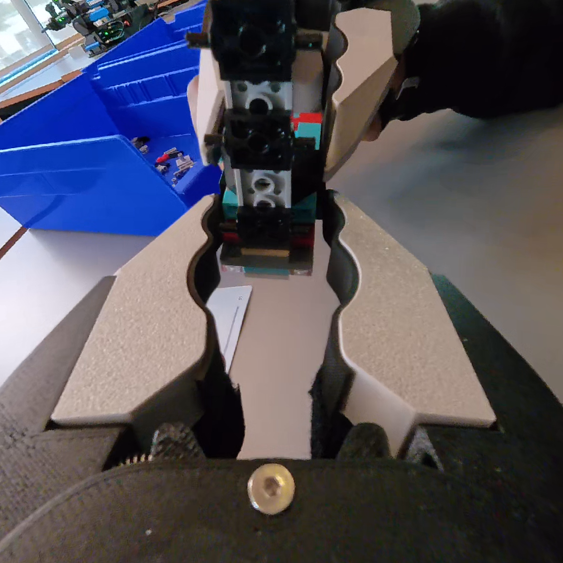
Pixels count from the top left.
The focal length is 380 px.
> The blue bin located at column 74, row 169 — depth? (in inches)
11.0 inches
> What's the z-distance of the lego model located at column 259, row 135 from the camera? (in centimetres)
9.4 centimetres
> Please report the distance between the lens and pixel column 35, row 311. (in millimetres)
312 millimetres
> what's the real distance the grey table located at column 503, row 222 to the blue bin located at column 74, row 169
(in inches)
11.9 inches
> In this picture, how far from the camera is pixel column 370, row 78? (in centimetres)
13.2 centimetres
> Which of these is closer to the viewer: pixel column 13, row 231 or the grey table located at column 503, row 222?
the grey table located at column 503, row 222
